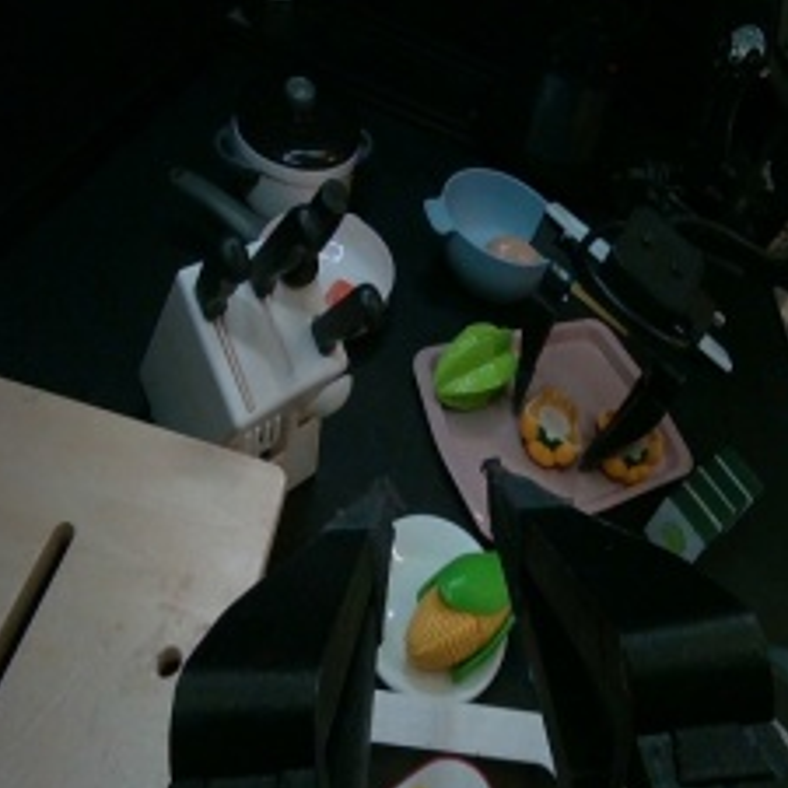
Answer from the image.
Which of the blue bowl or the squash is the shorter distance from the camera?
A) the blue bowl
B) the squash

B)

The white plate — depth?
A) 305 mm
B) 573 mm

A)

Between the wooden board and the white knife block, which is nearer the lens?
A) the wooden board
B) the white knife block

A)

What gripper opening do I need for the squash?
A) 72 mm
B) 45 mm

B)

